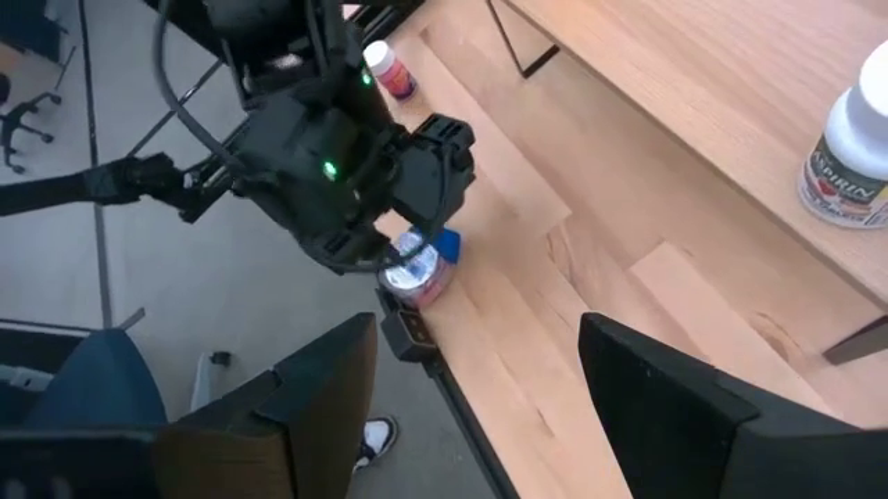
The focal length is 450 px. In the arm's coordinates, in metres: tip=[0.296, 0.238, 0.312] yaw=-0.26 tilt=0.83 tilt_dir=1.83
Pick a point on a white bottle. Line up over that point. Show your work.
White bottle: at (842, 180)
Where the gripper would land: (637, 386)
Offset right in the picture: about 0.116 m
Offset up in the picture: about 0.077 m
Picture right, in the arm's axes = (cos(yaw), sin(yaw)) = (cos(-0.26), sin(-0.26)) = (0.966, -0.257)
Picture up, in the arm's axes = (-sin(yaw), cos(yaw)) = (0.257, 0.966)
Move = offset right * picture right + offset up * picture up = 0.116 * (0.966, -0.257) + 0.077 * (0.257, 0.966) = (0.132, 0.045) m
New position = tip + move = (0.296, 0.238) + (0.132, 0.045) = (0.428, 0.283) m
Distance to move = sqrt(0.132^2 + 0.045^2) = 0.139 m
Lined up already (within 0.02 m)? 0.139 >= 0.02, so no
